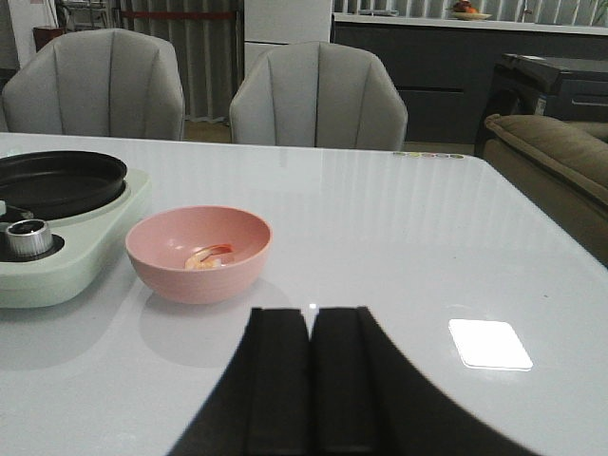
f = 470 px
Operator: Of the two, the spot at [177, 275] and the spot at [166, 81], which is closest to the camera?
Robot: The spot at [177, 275]
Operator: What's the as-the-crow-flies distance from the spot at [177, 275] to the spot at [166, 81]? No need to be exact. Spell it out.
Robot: One hundred centimetres
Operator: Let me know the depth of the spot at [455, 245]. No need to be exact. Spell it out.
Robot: Fifty-seven centimetres
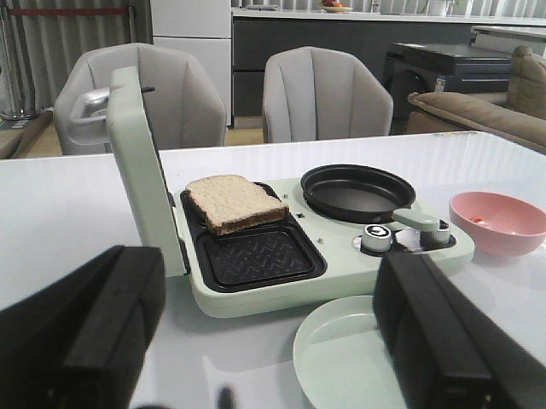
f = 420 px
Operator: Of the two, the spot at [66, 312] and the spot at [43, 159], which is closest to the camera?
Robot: The spot at [66, 312]
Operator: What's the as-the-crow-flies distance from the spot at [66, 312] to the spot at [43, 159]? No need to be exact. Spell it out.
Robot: Eighty-nine centimetres
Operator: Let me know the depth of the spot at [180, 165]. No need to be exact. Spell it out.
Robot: Eighty-five centimetres
